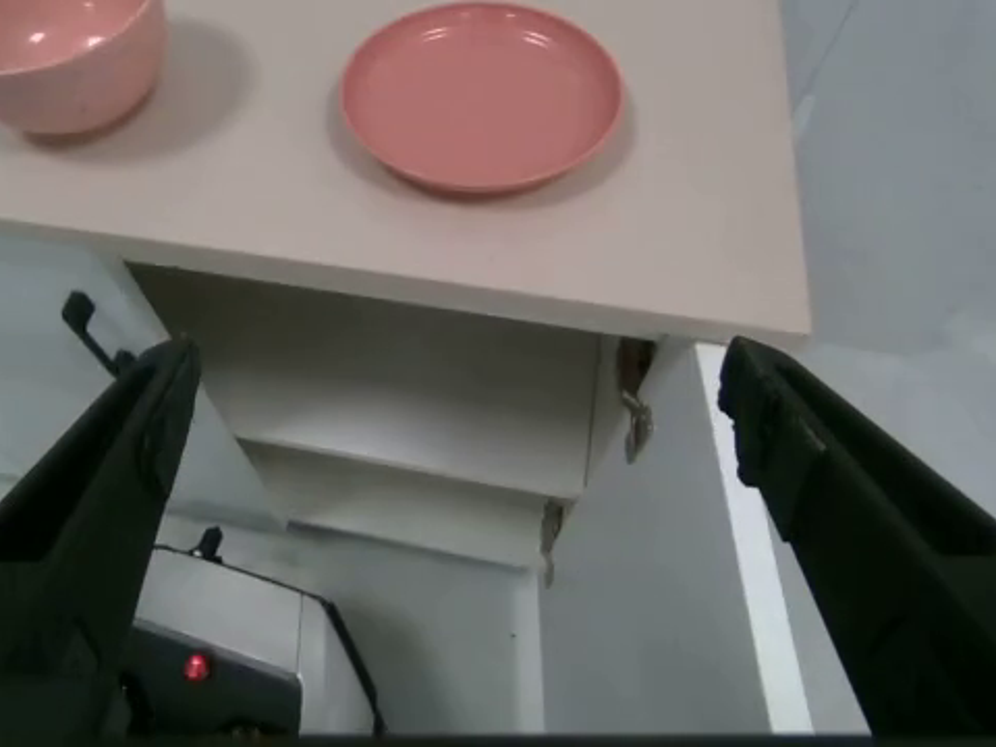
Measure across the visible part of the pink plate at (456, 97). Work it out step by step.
Actual span ≈ 16.6 cm
Opposite edges: (341, 97), (621, 97)
Apparent span = 621 - 341 = 280 px
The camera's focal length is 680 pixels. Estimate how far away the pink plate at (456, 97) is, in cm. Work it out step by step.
Distance = focal length · actual span / apparent span = 680 · 16.6 / 280 = 40.3 cm
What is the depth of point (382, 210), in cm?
38.4
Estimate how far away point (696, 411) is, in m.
0.353
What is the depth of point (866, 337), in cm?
114.1
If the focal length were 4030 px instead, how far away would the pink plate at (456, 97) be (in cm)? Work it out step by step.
Distance = focal length · actual span / apparent span = 4030 · 16.6 / 280 = 238.9 cm
